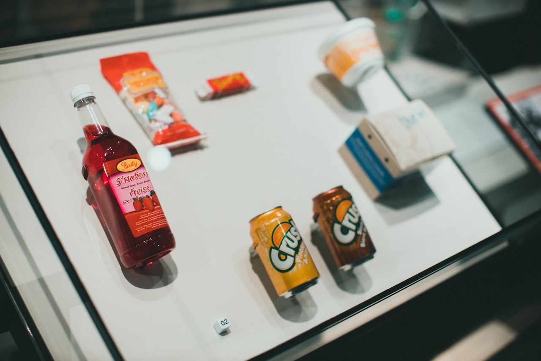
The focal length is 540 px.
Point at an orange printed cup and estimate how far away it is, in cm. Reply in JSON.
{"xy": [353, 52], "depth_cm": 95.1}
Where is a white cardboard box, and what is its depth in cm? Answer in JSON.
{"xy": [395, 147], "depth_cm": 87.8}
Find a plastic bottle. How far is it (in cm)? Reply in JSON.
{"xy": [120, 189], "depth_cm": 69.7}
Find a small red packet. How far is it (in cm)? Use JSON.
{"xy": [149, 99], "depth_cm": 84.4}
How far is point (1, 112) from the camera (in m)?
0.79
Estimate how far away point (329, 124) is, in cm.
98.6
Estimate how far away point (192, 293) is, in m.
0.76
